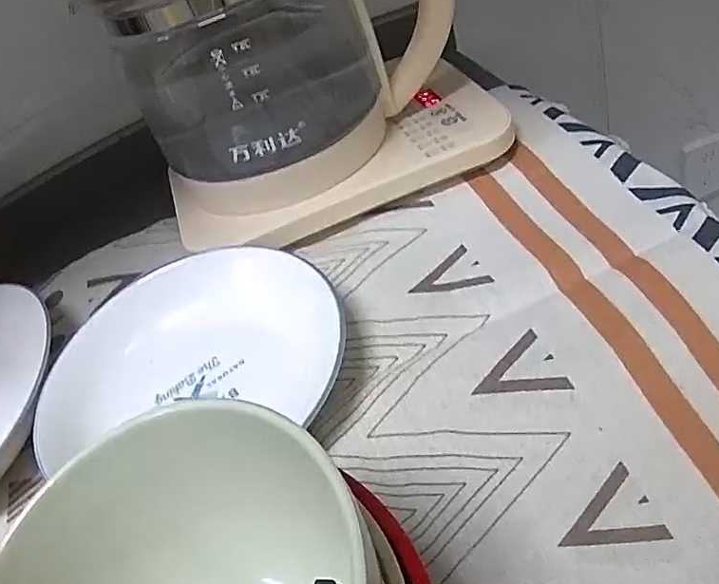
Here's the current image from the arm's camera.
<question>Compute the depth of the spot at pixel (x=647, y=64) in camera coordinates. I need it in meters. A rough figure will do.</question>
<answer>0.71 m</answer>
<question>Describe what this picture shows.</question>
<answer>A glass electric kettle on a cream base, white dishes and a pale green bowl stacked on other dishes sit on a patterned cloth.</answer>
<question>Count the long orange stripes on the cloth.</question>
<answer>There are two long orange stripes.</answer>
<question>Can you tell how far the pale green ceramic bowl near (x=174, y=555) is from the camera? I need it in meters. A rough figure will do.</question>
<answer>0.21 m</answer>
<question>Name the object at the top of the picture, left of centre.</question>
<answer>It is a glass electric kettle with a cream handle and base.</answer>
